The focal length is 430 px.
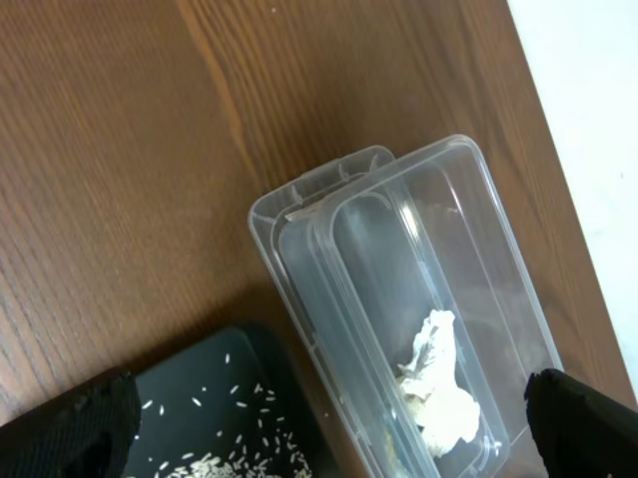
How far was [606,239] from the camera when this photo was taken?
1.570ft

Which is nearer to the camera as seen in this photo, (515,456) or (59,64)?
(59,64)

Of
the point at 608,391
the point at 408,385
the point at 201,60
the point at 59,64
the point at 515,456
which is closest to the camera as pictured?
the point at 59,64

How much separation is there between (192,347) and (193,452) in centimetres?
6.9

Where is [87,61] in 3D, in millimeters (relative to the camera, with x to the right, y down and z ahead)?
(-146, -112, 275)

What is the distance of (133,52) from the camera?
0.288m

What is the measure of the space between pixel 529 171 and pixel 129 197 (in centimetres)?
39.7

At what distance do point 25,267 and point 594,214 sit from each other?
21.09 inches

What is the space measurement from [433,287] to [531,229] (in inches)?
6.19

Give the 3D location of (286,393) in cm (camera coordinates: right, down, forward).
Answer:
(-2.4, 11.4, 31.9)

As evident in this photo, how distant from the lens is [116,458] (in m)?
0.089

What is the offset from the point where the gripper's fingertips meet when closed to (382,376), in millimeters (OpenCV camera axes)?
(35, 47, 157)

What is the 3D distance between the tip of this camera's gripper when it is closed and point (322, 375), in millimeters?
249

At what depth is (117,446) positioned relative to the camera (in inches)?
3.49

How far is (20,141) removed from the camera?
0.257 m

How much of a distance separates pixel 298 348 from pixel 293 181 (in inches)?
5.03

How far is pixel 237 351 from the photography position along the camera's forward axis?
0.304 metres

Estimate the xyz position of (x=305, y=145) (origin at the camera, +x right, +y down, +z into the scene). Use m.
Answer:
(-0.011, -0.074, 0.341)

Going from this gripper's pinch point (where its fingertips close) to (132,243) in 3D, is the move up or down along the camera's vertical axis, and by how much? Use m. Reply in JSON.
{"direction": "up", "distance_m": 0.031}

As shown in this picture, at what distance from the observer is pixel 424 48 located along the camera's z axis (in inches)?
15.82

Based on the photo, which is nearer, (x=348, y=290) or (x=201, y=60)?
(x=348, y=290)

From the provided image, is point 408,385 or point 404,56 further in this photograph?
point 404,56

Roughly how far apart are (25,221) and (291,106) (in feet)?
0.638

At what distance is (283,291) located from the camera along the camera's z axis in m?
0.326

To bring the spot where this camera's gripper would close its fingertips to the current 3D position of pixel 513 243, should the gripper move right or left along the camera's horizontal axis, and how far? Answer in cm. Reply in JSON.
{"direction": "right", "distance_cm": 13.4}

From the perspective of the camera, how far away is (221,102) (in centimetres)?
31.3

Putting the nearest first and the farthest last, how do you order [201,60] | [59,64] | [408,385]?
1. [59,64]
2. [201,60]
3. [408,385]
